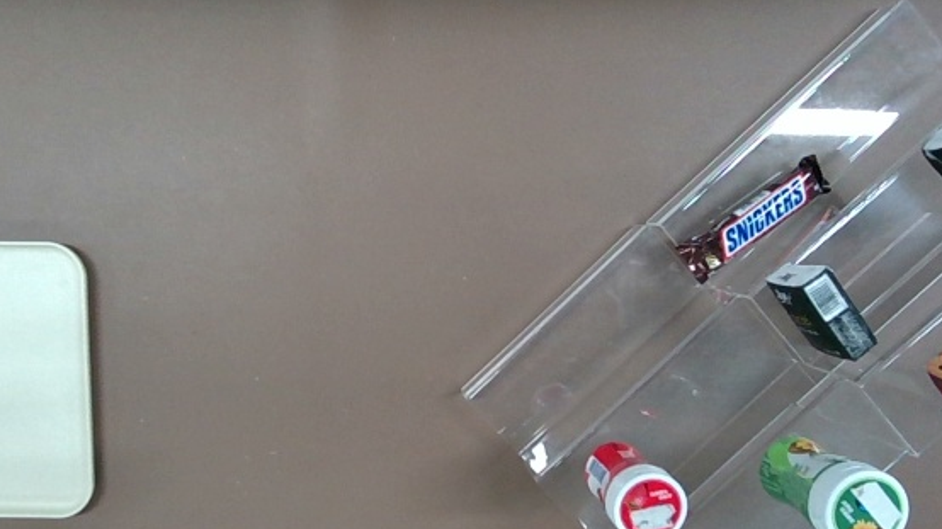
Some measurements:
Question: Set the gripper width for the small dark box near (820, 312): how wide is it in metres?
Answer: I'd estimate 0.040 m.

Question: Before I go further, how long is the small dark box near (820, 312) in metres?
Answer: Best guess, 0.079 m.

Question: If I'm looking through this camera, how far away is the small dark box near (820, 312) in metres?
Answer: 0.475 m, roughly.

